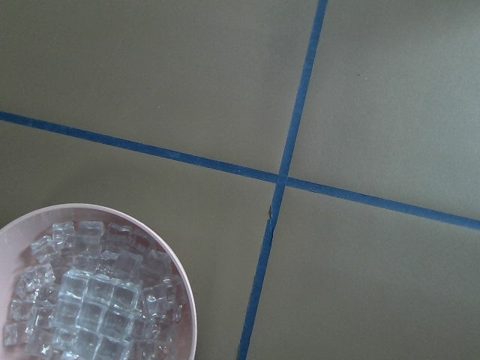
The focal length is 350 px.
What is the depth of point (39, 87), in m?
0.395
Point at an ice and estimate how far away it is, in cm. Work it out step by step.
Location: (16, 333)
Edges: (17, 322), (17, 344)
Apparent span = 344 - 322 = 22 px
Physical span ~ 1.9 cm
Depth = focal length * physical span / apparent span = 350 * 1.9 / 22 = 30.2 cm
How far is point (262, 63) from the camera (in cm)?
39.2
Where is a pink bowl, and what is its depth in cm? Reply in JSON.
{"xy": [25, 229], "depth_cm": 30.2}
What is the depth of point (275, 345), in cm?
36.5
